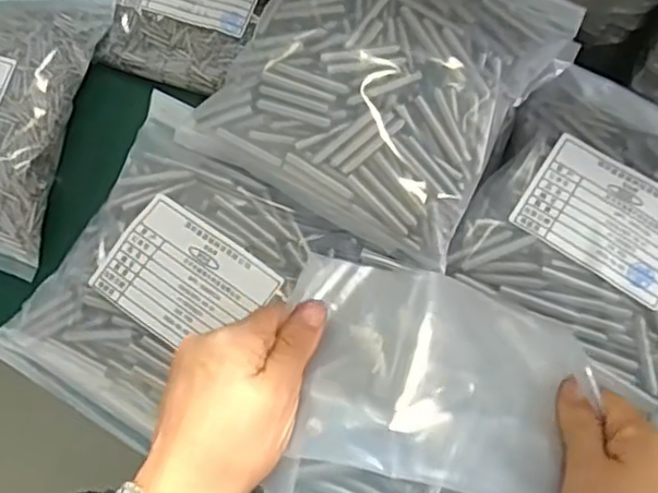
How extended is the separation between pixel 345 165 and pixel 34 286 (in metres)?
0.221

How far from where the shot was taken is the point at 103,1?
0.505 m

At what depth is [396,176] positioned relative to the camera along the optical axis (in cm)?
41.1

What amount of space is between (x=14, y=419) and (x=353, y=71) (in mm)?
2036

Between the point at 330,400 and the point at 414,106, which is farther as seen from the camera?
the point at 414,106

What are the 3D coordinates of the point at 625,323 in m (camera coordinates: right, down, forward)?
(0.174, 0.045, 0.409)

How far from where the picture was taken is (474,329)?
0.348 m

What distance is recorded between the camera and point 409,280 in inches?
13.84

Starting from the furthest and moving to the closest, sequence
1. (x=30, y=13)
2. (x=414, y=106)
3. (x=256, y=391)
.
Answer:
(x=30, y=13)
(x=414, y=106)
(x=256, y=391)

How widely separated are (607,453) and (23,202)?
1.220 feet

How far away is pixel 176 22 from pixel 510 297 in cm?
29.5

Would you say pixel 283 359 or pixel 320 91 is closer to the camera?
pixel 283 359

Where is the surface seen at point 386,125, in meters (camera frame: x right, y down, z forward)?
(0.035, -0.072, 0.415)

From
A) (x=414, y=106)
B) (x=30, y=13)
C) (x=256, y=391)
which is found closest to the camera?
(x=256, y=391)

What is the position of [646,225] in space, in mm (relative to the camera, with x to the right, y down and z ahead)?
(188, -13, 408)

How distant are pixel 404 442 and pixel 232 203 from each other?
0.647 feet

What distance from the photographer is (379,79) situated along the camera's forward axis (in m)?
0.416

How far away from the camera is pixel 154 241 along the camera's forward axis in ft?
1.419

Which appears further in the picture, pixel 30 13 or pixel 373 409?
pixel 30 13

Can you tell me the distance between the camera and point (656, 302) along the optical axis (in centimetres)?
39.9

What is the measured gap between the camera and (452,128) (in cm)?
41.5

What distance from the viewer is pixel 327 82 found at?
16.43 inches

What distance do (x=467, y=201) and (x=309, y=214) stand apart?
10.0 cm
